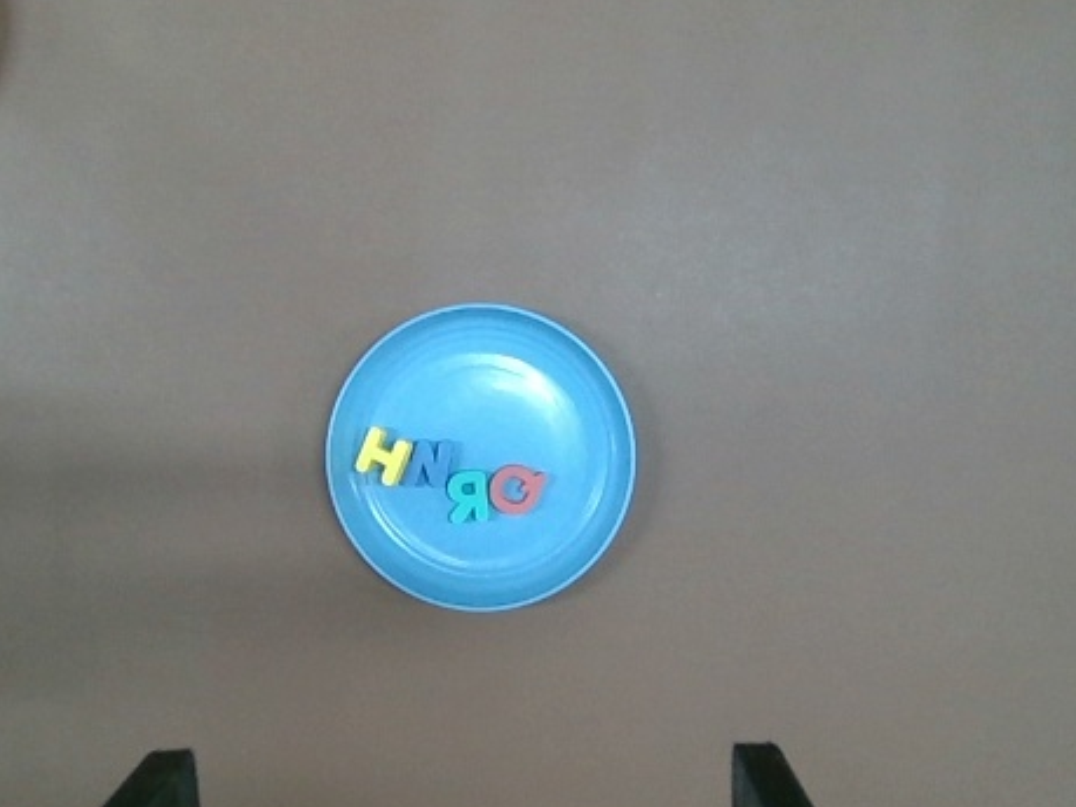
### How wide should I open the fingers to get around the blue plate?
~19.8 cm

### Tell me the distance between the camera and the blue plate.
~59.9 cm

